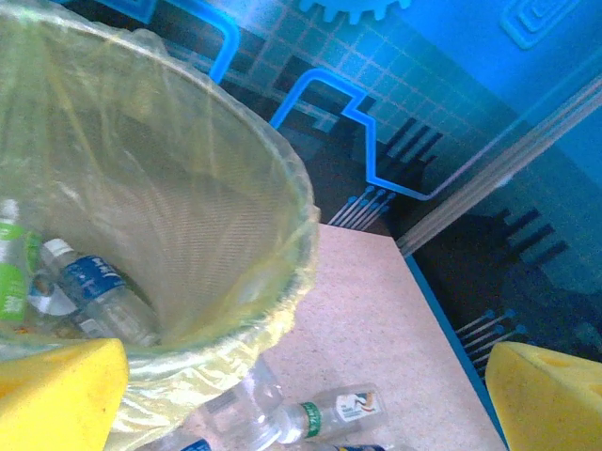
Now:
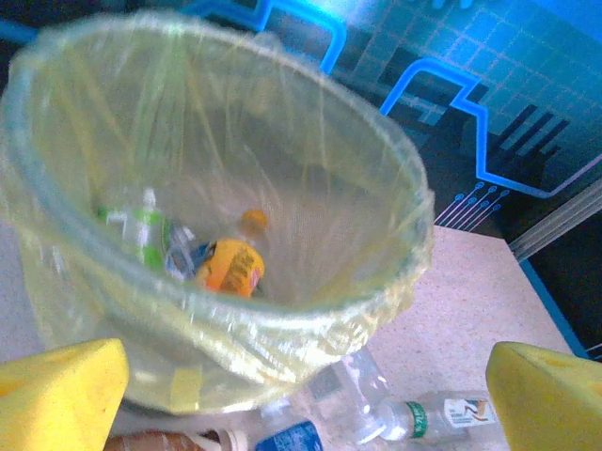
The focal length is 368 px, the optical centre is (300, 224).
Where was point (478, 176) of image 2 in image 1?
[368, 180]
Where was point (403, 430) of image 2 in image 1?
[299, 432]
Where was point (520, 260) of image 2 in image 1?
[405, 256]
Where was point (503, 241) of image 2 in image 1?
[391, 238]
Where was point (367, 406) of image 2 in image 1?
[262, 416]
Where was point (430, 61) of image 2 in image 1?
[322, 71]
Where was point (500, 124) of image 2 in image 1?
[387, 134]
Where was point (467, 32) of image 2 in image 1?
[355, 47]
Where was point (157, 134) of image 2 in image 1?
[12, 135]
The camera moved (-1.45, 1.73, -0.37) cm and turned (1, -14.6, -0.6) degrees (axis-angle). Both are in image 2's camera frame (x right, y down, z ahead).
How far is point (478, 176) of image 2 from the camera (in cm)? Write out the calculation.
Match in image 1: (368, 180)
Lens distortion: small
Without the rotation = (368, 180) rotated by (-1, 14.6, 0.6) degrees = (472, 184)
Parallax in y = 184 - 176 = 8 px, too small to triangulate
Estimated depth ≈ 69.4 cm
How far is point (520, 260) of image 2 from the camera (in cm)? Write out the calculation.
Match in image 1: (405, 256)
Lens distortion: small
Without the rotation = (405, 256) rotated by (-1, 14.6, 0.6) degrees = (517, 268)
Parallax in y = 268 - 260 = 8 px, too small to triangulate
Estimated depth ≈ 87.4 cm
